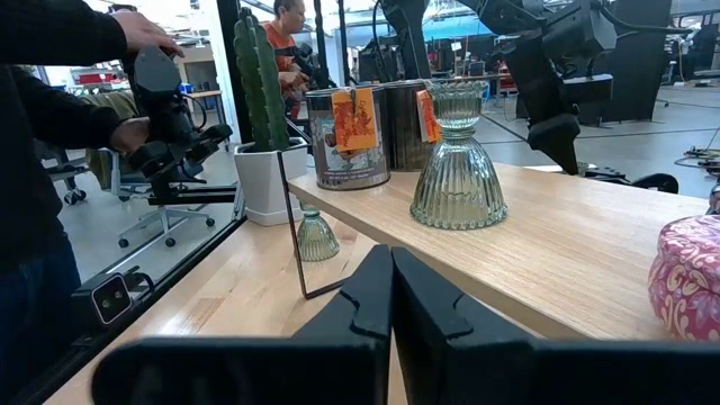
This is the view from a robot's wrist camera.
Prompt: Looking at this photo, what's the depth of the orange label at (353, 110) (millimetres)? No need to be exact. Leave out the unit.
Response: 314

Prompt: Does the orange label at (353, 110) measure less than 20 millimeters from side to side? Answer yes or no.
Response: no

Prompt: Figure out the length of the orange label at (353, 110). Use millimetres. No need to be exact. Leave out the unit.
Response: 50

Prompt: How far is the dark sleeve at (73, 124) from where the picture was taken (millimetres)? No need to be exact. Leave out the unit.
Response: 515

